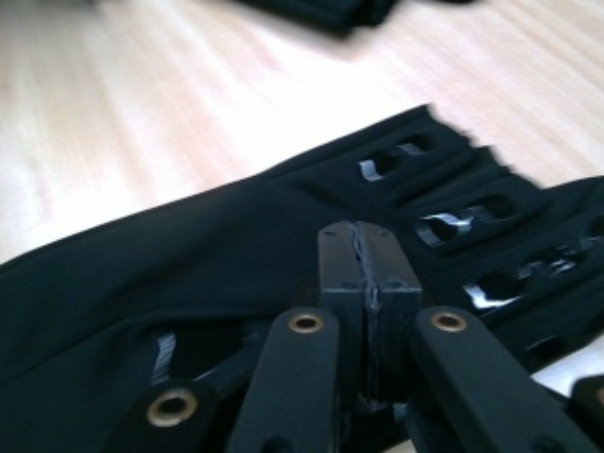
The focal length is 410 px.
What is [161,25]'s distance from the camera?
0.209 metres

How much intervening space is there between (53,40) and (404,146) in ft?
0.604

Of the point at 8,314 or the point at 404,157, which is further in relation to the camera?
the point at 404,157

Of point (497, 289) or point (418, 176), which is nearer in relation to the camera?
point (497, 289)

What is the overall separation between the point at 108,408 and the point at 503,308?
10.0 centimetres

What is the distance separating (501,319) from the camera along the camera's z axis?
10.1cm

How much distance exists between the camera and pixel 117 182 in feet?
0.544

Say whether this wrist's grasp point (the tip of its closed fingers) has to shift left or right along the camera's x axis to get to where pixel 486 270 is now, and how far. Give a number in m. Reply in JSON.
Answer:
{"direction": "right", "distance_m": 0.038}

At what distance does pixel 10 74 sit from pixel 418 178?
19.8cm

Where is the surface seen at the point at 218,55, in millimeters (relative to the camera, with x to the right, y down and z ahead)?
(-39, -81, 195)

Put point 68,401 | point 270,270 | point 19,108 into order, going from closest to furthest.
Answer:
point 68,401 < point 270,270 < point 19,108

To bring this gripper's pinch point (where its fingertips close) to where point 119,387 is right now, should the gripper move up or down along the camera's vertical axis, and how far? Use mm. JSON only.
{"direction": "down", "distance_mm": 33}

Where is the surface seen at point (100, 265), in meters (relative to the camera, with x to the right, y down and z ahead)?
(-0.061, 0.012, 0.127)

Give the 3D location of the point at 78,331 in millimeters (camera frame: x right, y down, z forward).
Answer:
(-59, 28, 111)

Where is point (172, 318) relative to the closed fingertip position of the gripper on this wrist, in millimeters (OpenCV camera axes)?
(-48, 18, 1)

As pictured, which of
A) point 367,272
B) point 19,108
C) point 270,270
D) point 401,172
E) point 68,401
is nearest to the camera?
point 367,272

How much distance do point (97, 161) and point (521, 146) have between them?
172mm

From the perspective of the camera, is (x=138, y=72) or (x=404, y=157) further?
(x=138, y=72)

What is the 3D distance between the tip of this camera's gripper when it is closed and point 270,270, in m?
0.026

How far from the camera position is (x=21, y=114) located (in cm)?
18.8

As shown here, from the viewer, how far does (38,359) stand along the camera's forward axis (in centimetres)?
10.7

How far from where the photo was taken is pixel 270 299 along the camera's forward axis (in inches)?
4.60

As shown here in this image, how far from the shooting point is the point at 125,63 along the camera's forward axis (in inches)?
7.79

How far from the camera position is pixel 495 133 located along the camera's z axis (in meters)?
0.162

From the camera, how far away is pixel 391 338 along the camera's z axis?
74 mm

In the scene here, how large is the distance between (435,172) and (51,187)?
149 millimetres

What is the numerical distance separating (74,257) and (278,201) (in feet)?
0.219
